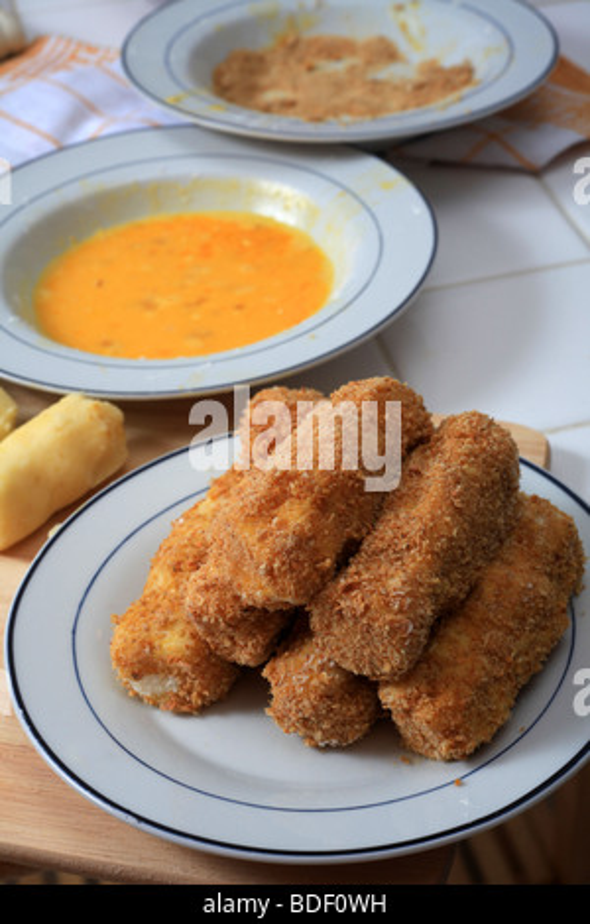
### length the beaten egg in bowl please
Around 5.2 inches.

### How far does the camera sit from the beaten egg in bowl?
Around 28.5 inches.

